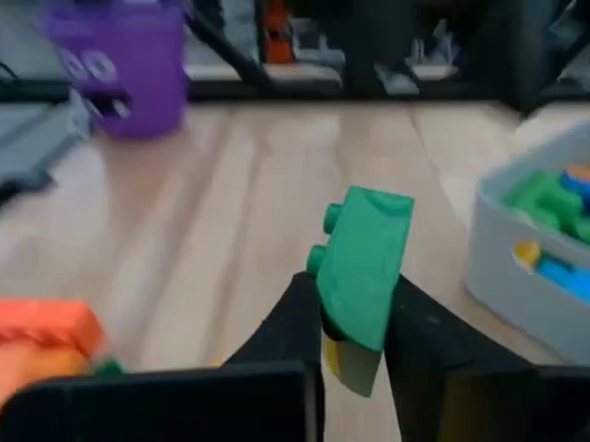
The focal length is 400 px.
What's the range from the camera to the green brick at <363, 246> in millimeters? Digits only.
97
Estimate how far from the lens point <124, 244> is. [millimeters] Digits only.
331
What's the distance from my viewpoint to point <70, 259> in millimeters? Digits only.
318
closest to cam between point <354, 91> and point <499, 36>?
point <499, 36>
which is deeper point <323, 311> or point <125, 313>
point <125, 313>
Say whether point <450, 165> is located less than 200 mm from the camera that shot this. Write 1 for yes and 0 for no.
0
